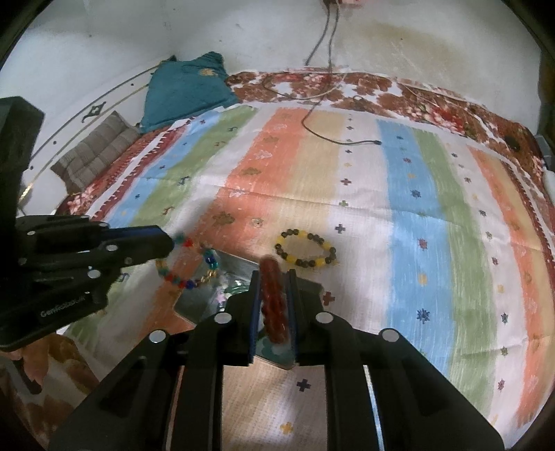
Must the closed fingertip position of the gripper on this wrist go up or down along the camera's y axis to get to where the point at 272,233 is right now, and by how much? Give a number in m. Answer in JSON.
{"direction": "up", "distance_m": 0.026}

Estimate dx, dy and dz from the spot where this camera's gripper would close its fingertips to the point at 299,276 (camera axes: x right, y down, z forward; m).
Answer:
(0.029, 0.029, 0.150)

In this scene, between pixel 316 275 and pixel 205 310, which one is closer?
pixel 205 310

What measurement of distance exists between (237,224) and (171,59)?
1162mm

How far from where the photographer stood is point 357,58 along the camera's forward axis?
656 millimetres

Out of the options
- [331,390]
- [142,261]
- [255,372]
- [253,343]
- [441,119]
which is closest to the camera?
[331,390]

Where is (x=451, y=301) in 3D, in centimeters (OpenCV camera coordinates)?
(25.2, 10.7, 21.7)

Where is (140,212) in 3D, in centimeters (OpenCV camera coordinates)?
(-29.7, -3.3, 39.5)

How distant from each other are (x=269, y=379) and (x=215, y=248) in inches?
7.95

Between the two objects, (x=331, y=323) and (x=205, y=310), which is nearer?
(x=331, y=323)

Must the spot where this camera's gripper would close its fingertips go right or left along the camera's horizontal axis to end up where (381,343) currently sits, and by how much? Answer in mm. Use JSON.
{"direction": "right", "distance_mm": 36}

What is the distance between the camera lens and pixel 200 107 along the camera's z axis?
0.68m

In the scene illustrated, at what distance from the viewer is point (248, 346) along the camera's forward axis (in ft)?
0.22

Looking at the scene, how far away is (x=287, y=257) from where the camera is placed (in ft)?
0.97

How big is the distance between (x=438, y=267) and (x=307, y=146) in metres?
0.37

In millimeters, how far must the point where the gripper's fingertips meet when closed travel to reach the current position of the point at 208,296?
156

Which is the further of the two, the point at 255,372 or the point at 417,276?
the point at 417,276

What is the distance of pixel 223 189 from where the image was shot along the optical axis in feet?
1.31

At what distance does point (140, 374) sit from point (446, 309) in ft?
1.09

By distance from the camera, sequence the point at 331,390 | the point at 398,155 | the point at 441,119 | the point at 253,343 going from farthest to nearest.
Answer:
the point at 441,119 → the point at 398,155 → the point at 253,343 → the point at 331,390

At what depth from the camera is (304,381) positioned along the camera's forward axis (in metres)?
0.19

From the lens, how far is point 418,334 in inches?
7.92

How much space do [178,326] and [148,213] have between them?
0.26m

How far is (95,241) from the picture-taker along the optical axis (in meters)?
0.10

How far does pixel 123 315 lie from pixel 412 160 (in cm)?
64.5

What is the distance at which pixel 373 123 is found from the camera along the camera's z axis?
1.717ft

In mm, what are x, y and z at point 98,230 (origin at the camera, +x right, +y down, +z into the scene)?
(-125, 2, 110)
